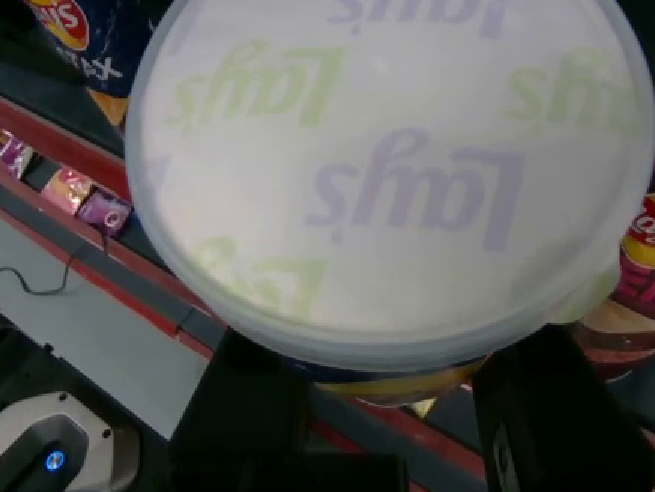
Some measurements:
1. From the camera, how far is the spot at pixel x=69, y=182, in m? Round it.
1.02 m
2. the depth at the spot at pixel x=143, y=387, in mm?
1303 mm
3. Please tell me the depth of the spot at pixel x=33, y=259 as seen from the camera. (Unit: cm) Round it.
155 cm
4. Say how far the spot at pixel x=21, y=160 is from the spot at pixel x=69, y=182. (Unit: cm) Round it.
13 cm
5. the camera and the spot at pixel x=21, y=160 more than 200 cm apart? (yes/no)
no
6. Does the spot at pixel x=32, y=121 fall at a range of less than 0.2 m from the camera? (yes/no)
no
